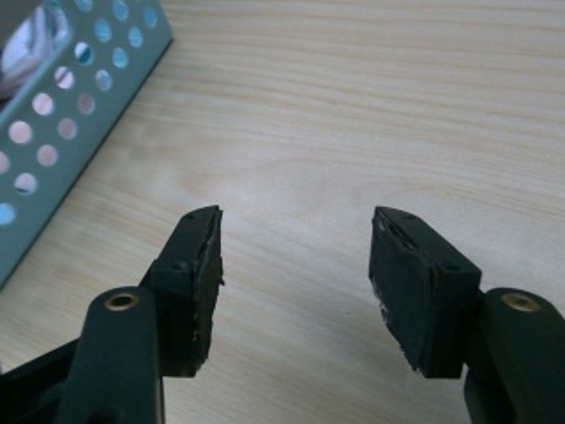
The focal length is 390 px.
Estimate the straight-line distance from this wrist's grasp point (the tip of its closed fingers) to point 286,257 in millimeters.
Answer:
33

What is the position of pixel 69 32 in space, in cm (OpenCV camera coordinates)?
(-8.8, -7.4, 15.3)

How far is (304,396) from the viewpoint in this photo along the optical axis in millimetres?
121

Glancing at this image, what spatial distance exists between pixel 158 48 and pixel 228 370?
6.69 inches

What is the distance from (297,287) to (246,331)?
0.024 meters

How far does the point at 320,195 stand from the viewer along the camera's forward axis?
15.4cm

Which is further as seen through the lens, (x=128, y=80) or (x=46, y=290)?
(x=128, y=80)

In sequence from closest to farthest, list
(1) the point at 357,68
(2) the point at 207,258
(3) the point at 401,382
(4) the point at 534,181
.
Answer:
(2) the point at 207,258
(3) the point at 401,382
(4) the point at 534,181
(1) the point at 357,68

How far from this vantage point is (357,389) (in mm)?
120

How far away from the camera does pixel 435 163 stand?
0.152 meters

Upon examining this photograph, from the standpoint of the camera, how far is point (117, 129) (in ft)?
0.629

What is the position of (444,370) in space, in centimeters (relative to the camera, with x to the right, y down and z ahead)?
(3.1, 3.0, 7.5)

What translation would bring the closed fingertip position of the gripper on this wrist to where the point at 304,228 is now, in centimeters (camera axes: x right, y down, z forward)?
(0.5, 0.0, 3.6)

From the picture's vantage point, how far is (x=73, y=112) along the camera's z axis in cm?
16.5

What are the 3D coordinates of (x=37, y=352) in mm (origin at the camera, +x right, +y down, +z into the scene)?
(-95, 54, 143)

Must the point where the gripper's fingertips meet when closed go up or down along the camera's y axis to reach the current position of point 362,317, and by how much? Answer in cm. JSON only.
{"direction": "down", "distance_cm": 2.9}

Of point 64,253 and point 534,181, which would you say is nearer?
point 534,181

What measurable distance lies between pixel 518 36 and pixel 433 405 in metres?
0.158

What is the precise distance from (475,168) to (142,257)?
0.135m

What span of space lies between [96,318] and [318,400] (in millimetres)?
82

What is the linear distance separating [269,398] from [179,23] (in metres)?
0.209

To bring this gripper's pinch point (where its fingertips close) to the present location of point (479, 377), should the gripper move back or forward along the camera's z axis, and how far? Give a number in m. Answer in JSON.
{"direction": "back", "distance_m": 0.045}

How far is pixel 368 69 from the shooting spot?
181 mm

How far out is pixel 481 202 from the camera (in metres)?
0.141

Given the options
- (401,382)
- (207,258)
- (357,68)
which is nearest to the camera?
(207,258)

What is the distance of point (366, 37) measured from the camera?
0.625 feet

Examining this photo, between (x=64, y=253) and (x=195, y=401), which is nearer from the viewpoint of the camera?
(x=195, y=401)
